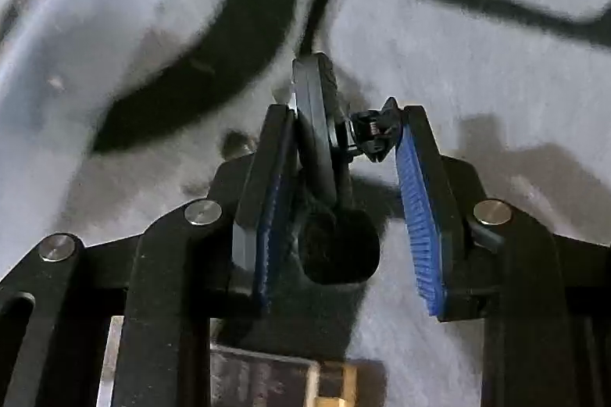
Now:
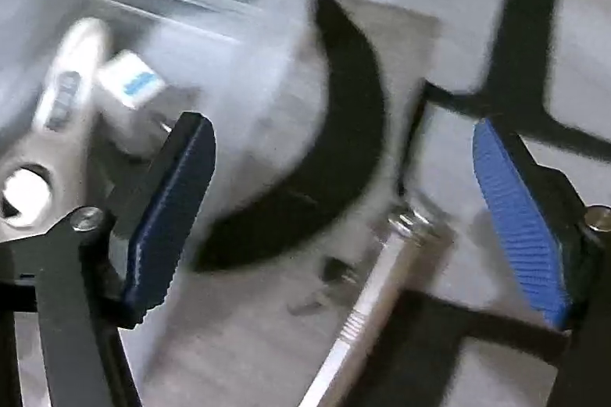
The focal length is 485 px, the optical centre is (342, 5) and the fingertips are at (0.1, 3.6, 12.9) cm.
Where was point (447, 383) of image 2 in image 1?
[369, 276]
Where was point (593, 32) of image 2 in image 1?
out of view
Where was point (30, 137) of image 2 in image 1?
out of view
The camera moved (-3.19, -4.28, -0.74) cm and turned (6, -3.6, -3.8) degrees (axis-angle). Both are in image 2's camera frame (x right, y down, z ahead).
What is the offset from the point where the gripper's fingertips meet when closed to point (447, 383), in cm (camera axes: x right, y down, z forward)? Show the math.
In image 1: (369, 276)
Lens distortion: too large to triangulate
Estimated depth: about 14.8 cm
Right of the camera: about 4.3 cm
Down from the camera: about 15.3 cm
From the fingertips = (right, down, depth) - fingertips = (4.3, 15.3, 14.8) - (0.1, 3.6, 12.9) = (4.2, 11.7, 1.9) cm
Between the fingers? no
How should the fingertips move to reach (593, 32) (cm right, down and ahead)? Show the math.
In image 1: out of view, so can't triangulate
Estimated depth: about 29.3 cm
Right of the camera: about 16.8 cm
Down from the camera: about 1.8 cm
From the fingertips = (right, down, depth) - fingertips = (16.8, 1.8, 29.3) - (0.1, 3.6, 12.9) = (16.7, -1.8, 16.4) cm
Between the fingers? no
